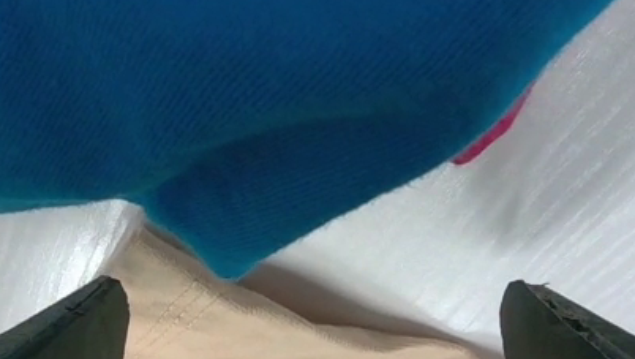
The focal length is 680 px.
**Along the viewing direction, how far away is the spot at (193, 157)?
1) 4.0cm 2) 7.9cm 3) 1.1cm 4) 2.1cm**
2)

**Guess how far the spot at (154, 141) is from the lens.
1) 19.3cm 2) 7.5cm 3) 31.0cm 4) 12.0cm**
2)

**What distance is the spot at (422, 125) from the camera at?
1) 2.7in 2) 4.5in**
1)

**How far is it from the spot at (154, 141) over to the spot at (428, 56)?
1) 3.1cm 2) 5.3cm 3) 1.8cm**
1)

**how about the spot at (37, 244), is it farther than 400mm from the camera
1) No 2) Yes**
1)

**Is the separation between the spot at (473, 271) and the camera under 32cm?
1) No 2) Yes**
2)

